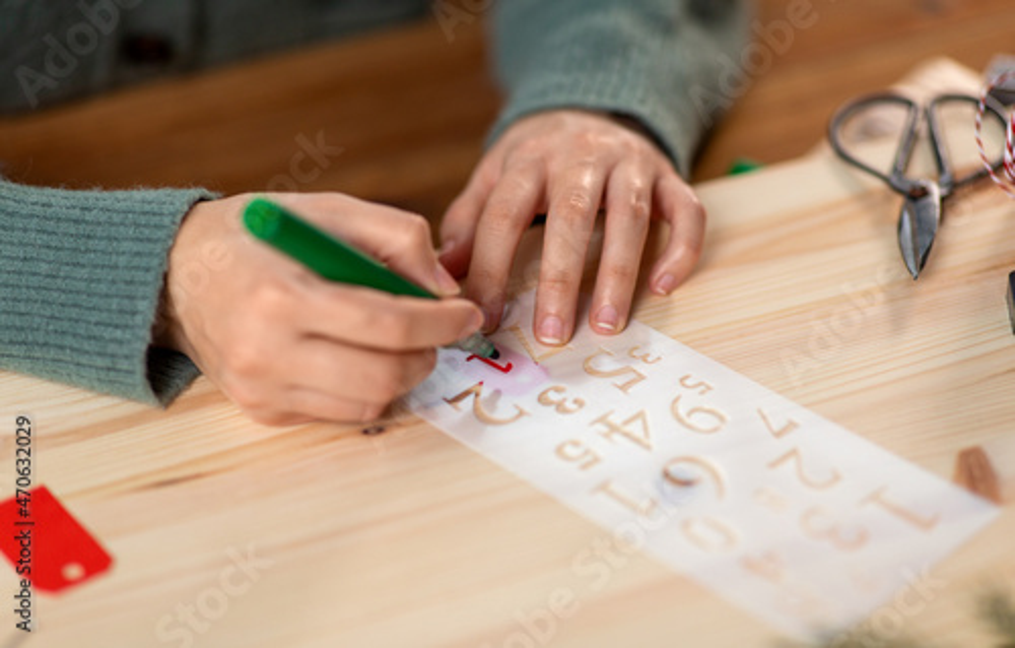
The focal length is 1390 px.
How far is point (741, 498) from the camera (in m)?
0.593
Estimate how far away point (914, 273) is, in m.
0.697
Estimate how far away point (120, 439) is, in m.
0.646
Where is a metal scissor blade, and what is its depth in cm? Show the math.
Position in the image: (918, 226)
Edge pixels: (912, 275), (926, 183)
Span in pixels = √((926 − 912)² + (275 − 183)²) = 93 px
Actual span ≈ 4.8 cm
Depth = focal length × actual span / span in pixels = 1390 × 4.8 / 93 = 71.7 cm
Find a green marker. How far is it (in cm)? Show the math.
Position in the image: (337, 261)
Edge pixels: (246, 208), (498, 352)
Span in pixels = √((498 − 246)² + (352 − 208)²) = 290 px
Actual span ≈ 12.1 cm
Depth = focal length × actual span / span in pixels = 1390 × 12.1 / 290 = 58.0 cm
